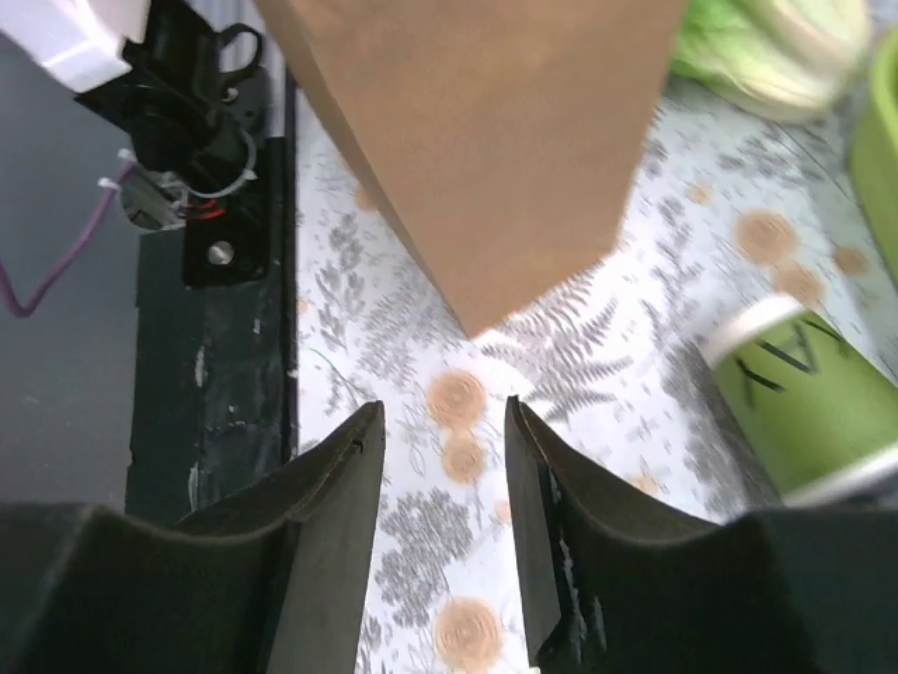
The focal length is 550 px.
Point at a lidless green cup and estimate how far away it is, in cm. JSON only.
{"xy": [815, 410], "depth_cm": 27.5}
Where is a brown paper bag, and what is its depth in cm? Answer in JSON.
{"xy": [487, 120], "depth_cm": 18.2}
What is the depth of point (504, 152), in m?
0.204
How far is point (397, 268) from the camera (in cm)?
41.0
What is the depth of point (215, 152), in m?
0.394
